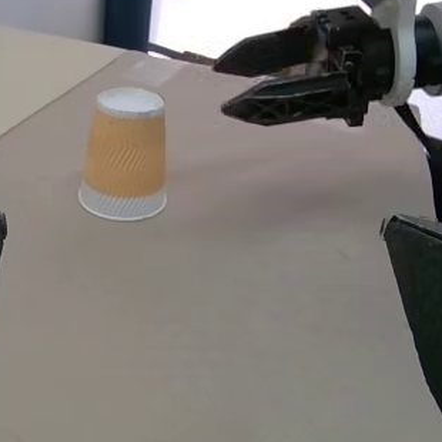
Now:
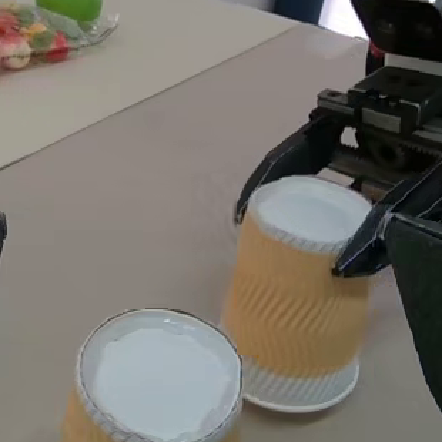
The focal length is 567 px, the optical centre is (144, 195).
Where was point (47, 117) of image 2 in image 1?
out of view
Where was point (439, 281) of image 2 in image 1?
on the gripper
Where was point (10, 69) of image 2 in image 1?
out of view
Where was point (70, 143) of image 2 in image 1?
out of view
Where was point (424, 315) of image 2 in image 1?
on the gripper
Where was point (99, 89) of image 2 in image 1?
out of view
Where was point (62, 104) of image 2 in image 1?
out of view
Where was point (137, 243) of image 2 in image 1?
out of view
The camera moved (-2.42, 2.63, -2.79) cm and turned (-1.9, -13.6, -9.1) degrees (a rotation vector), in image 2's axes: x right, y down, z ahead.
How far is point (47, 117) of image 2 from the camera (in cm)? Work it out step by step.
In image 1: out of view, so can't triangulate
Estimated depth ≈ 48.3 cm
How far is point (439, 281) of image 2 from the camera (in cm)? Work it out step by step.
In image 1: it moves with the camera, so can't triangulate
Estimated depth ≈ 8.4 cm
